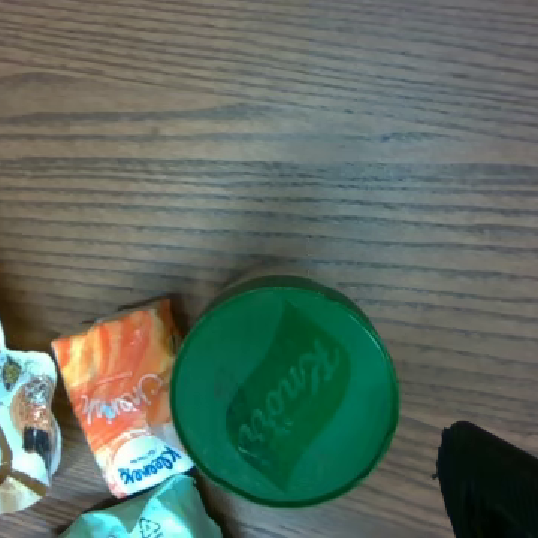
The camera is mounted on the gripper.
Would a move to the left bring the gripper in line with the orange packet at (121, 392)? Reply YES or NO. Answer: YES.
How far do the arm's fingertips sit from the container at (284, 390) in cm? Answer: About 4.7 cm.
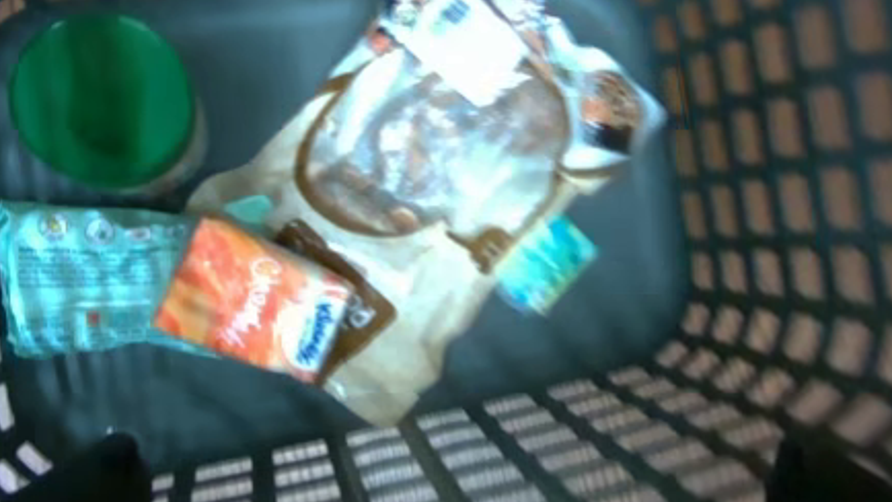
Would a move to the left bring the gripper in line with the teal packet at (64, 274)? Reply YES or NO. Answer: YES.
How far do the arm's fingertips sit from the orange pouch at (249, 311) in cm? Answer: About 19.5 cm.
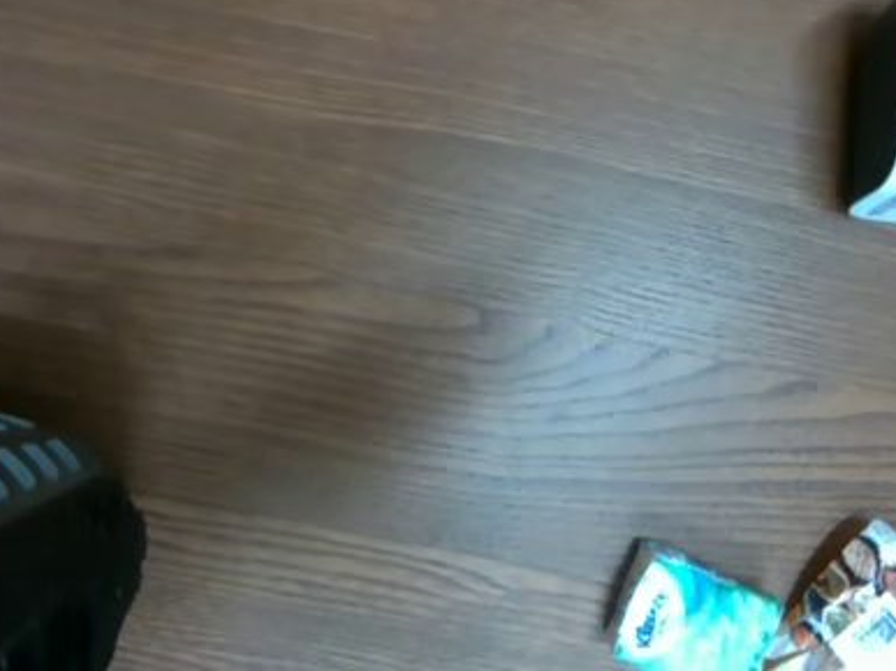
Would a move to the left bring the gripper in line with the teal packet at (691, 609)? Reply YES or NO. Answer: NO.
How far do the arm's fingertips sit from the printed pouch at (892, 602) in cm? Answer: About 36.0 cm.
